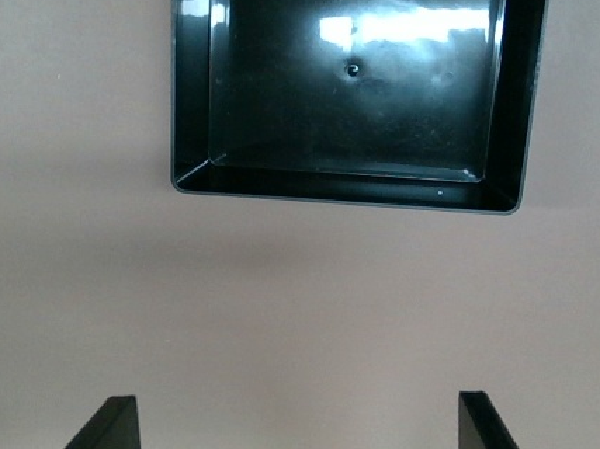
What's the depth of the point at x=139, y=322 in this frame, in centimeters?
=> 67.0
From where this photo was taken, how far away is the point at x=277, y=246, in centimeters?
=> 62.7
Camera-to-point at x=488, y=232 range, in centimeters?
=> 59.6
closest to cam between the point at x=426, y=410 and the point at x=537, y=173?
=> point at x=537, y=173
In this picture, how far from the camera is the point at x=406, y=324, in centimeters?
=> 63.6
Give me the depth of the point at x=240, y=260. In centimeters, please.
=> 63.6
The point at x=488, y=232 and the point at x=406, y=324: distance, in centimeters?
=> 14.4
